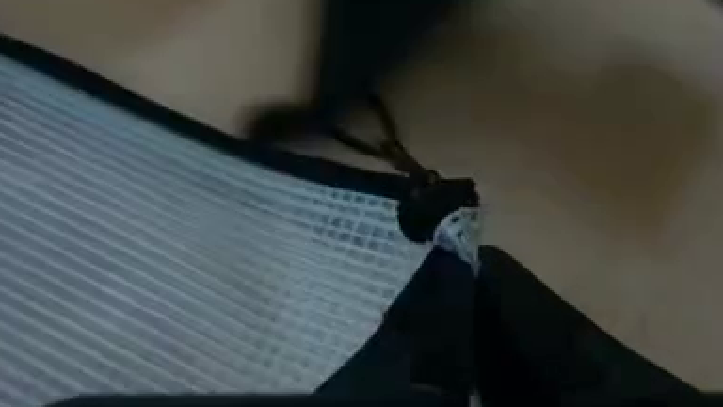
pixel (571, 283) distance from viewpoint: 14.1 cm
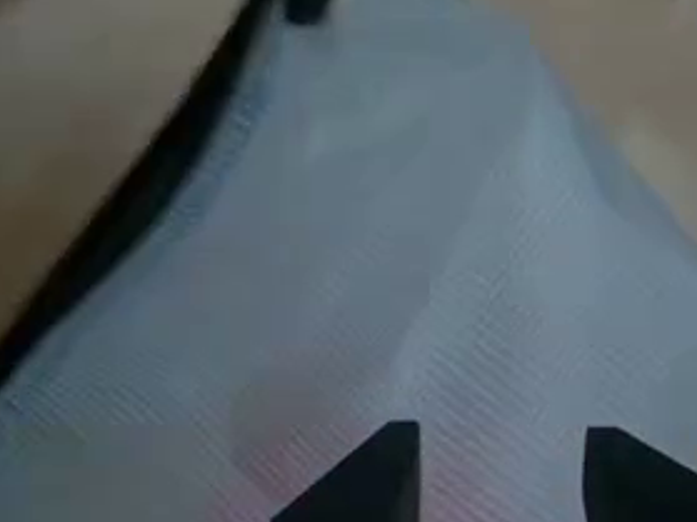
pixel (555, 18) distance from viewpoint: 37.2 cm
